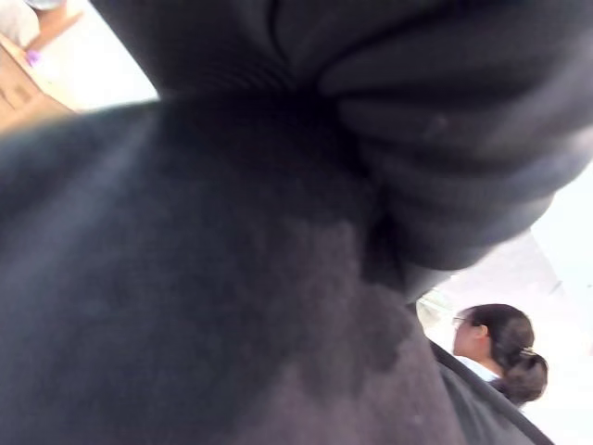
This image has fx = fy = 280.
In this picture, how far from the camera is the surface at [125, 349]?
Estimated at 6.7 centimetres.
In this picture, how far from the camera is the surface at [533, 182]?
Estimated at 9.5 centimetres.
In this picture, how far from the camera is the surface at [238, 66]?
Estimated at 7.6 centimetres.
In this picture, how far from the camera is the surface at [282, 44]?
Estimated at 6.5 centimetres.
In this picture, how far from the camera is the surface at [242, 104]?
Estimated at 8.3 centimetres.
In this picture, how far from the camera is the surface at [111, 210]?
Estimated at 8.0 centimetres.
